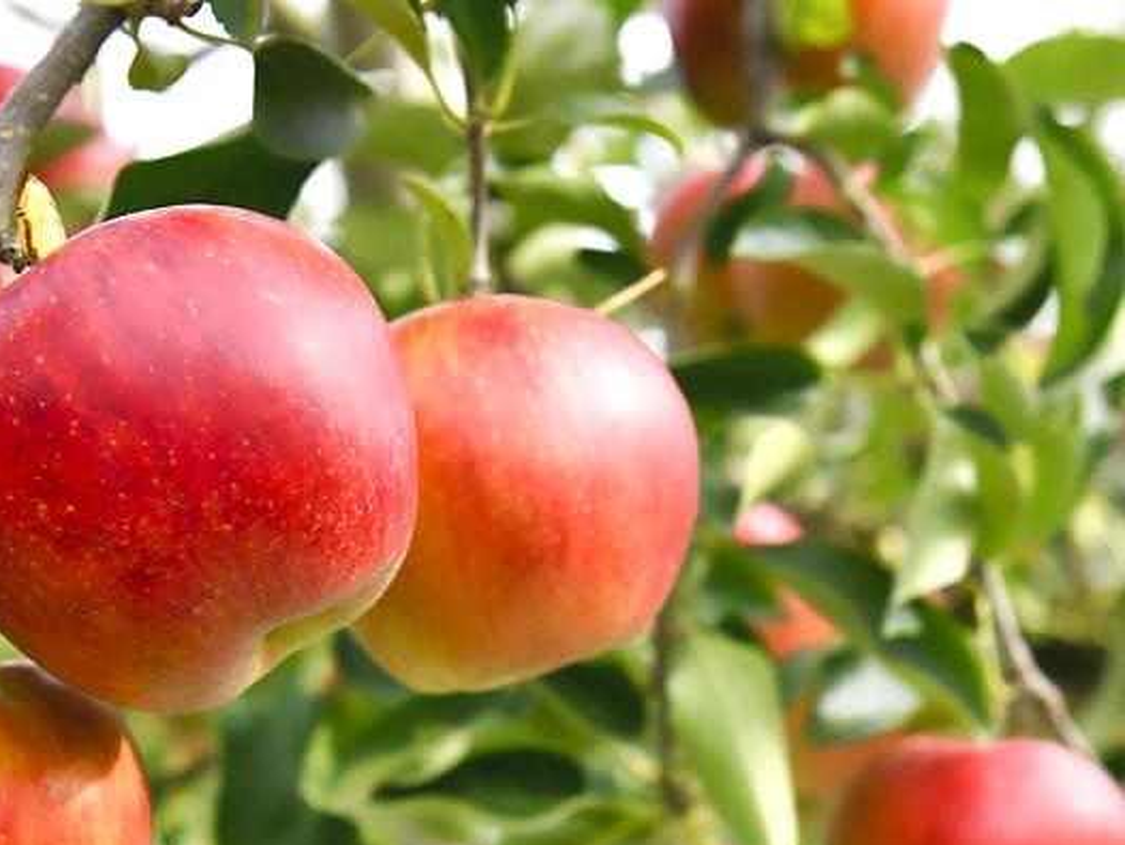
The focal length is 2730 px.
**Which is nearer to the camera, would you say: the ripe red apple at (x=172, y=454) or the twig at (x=478, y=191)?**
the ripe red apple

